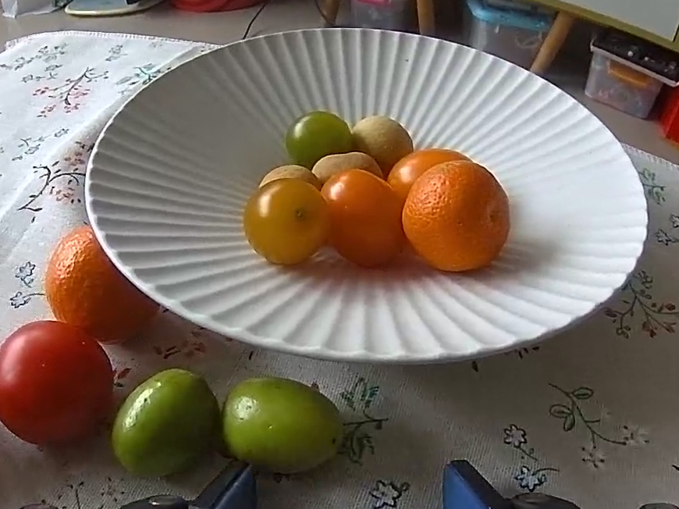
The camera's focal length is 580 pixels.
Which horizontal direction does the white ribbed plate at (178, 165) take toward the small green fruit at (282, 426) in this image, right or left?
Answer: right
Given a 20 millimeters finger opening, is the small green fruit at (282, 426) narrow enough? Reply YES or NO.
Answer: NO
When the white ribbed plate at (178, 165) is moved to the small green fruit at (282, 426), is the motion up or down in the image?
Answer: down
